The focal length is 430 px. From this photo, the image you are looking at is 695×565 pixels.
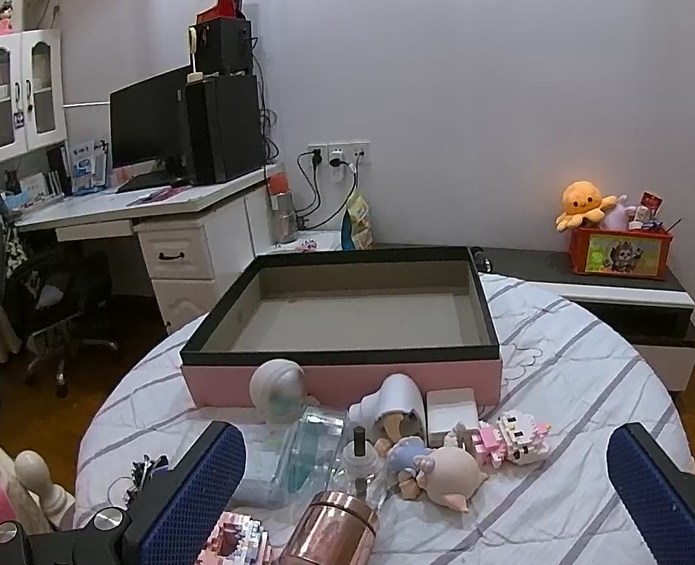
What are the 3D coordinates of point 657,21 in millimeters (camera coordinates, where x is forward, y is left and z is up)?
(983, -989, 923)

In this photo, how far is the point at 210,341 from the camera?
0.43 metres

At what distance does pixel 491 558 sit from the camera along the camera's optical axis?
0.689 ft

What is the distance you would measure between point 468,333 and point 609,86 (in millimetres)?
1250

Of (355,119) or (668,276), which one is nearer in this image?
(668,276)

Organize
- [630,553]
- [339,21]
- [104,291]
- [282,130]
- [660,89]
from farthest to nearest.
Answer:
[104,291] → [282,130] → [339,21] → [660,89] → [630,553]

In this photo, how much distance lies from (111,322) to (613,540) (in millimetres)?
2480

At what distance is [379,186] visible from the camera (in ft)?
5.19

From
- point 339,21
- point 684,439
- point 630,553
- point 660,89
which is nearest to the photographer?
point 630,553

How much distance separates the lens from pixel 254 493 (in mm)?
270

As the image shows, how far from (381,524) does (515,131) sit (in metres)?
1.39

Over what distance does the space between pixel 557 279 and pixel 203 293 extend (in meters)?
1.12

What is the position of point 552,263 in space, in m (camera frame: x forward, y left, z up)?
(1.332, -0.682, 0.069)

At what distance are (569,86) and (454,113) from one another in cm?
41.0

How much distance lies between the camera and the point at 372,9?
4.344 feet

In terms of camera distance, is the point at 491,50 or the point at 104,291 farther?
the point at 104,291

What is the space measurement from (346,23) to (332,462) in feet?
5.00

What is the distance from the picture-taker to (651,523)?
0.212 ft

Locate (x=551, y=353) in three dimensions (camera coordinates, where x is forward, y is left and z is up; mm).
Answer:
(392, -201, -70)

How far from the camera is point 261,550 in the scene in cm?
23.0

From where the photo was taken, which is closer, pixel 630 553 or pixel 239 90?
pixel 630 553

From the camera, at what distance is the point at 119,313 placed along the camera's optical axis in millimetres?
2281

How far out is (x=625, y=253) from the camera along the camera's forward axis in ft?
3.79
